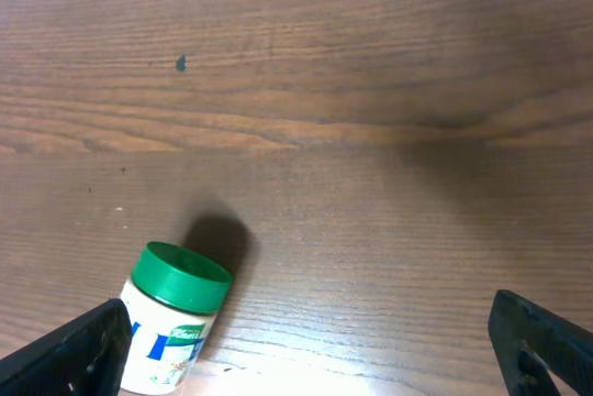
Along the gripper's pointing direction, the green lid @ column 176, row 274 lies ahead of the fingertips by 11 centimetres.
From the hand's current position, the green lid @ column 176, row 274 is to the left.
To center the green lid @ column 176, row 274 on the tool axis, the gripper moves 8 centimetres left and 7 centimetres down.
